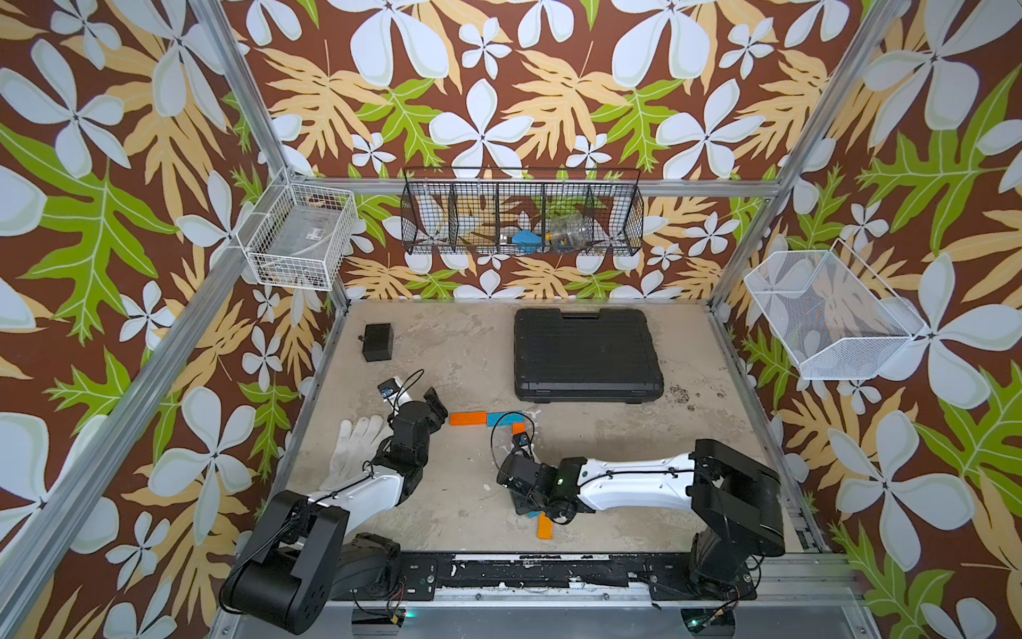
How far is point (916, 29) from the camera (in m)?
0.658
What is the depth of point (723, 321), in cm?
124.6
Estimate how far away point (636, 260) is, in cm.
116.2
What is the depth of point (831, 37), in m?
0.743
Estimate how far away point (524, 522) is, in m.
0.825
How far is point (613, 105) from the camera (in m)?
0.825
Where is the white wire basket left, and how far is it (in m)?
(295, 242), 0.861 m
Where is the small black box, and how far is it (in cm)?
(377, 339), 108.7 cm
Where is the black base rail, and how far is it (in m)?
(665, 579), 0.753 m
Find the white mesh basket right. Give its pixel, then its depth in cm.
(834, 319), 81.2 cm
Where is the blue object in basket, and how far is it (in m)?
(527, 241), 0.964 m
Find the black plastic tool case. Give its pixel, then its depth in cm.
(607, 354), 100.8 cm
